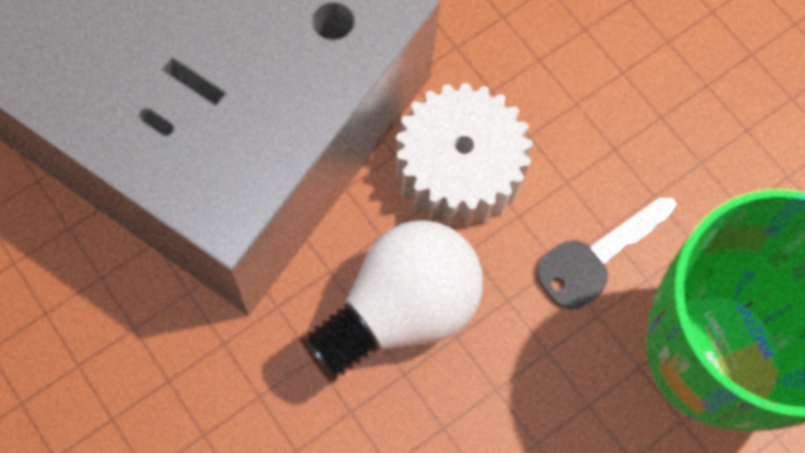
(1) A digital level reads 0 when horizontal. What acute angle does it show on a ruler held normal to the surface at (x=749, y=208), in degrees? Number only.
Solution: 1
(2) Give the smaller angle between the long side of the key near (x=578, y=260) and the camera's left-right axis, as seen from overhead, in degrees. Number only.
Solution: 36
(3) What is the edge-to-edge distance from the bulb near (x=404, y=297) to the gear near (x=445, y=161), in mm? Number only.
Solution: 7
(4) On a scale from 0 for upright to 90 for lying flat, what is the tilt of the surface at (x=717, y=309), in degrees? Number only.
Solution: 90
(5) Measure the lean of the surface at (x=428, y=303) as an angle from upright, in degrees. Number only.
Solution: 55
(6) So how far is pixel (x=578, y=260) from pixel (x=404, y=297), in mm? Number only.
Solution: 65
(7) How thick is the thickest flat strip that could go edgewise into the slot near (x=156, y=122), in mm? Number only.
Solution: 4
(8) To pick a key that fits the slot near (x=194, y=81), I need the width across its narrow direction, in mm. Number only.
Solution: 5
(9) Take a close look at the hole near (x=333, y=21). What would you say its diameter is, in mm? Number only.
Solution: 12
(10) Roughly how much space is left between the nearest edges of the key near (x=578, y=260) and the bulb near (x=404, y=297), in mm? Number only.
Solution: 22
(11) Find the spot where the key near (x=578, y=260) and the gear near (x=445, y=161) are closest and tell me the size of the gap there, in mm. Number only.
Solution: 18
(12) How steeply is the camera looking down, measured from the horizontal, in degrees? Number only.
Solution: 72
